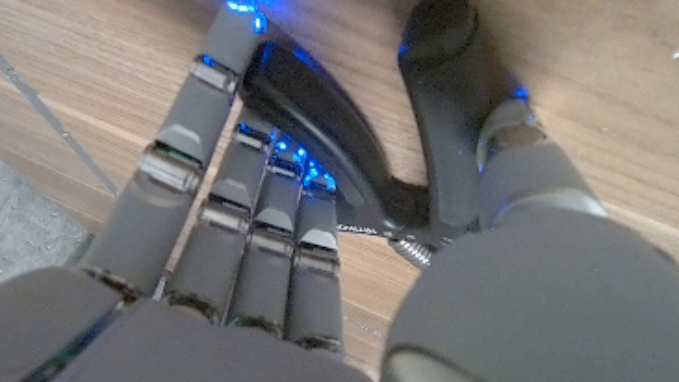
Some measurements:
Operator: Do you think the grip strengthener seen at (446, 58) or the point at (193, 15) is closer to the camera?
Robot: grip strengthener seen at (446, 58)
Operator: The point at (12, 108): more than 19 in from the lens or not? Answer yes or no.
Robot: no
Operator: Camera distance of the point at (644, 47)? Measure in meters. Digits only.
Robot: 0.112
